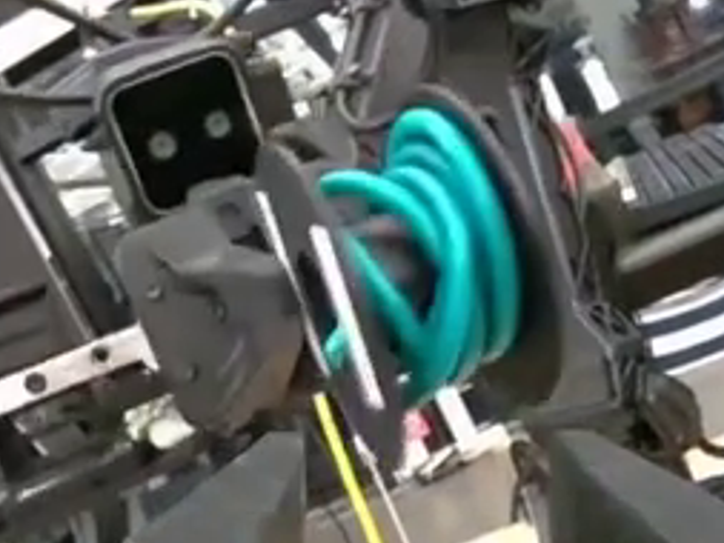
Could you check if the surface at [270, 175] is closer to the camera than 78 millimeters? No
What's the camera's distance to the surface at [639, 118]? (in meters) 3.568 meters
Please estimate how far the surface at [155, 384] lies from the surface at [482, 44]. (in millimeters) 370 millimeters
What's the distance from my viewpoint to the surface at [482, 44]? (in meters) 0.576 meters
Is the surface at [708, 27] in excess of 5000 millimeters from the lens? No
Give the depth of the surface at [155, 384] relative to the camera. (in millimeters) 278 millimeters
